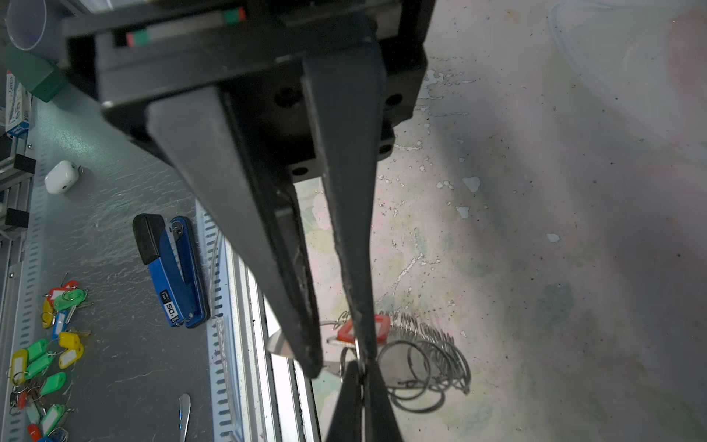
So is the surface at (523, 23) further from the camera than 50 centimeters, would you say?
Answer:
No.
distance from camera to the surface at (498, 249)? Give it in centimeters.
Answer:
28.3 centimeters.
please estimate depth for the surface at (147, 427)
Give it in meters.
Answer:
0.333 meters.
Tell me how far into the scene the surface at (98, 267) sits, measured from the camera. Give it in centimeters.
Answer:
41.4 centimeters.
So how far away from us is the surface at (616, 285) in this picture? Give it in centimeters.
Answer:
25.1 centimeters.
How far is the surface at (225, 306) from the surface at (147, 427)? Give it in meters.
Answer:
0.180 meters.
